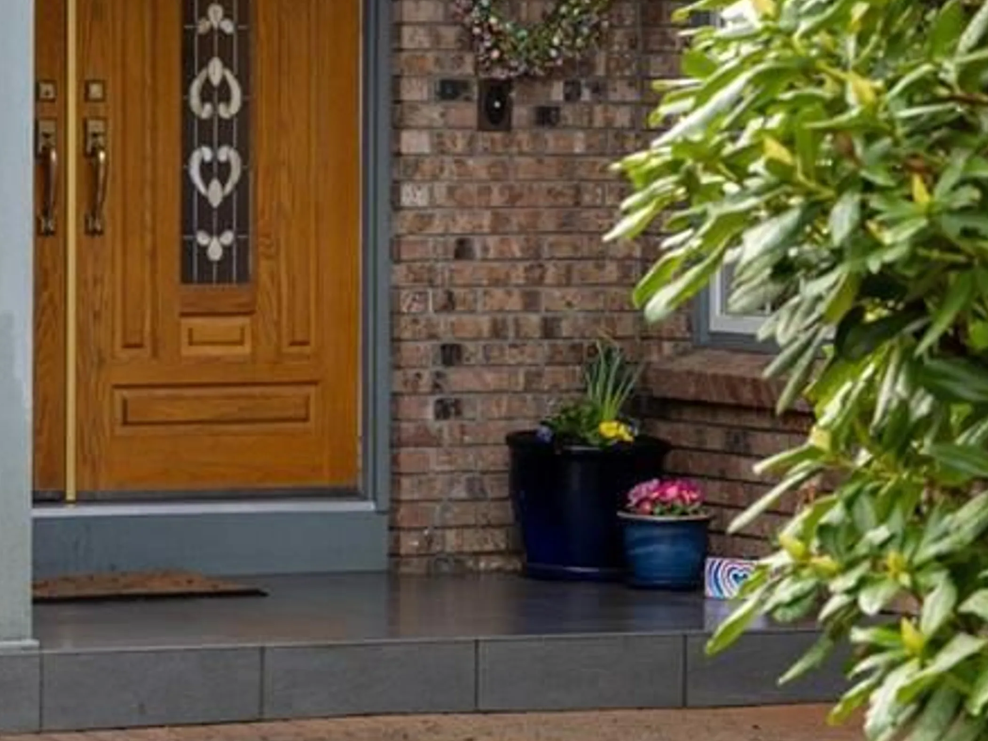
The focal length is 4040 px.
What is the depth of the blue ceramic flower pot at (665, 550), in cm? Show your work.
Endpoints: (623, 552), (708, 552)
Real size ≈ 28.2 cm
Size in pixels = 708 - 623 = 85 px
Distance from the camera = focal length · real size / size in pixels = 4040 · 28.2 / 85 = 1340.3 cm
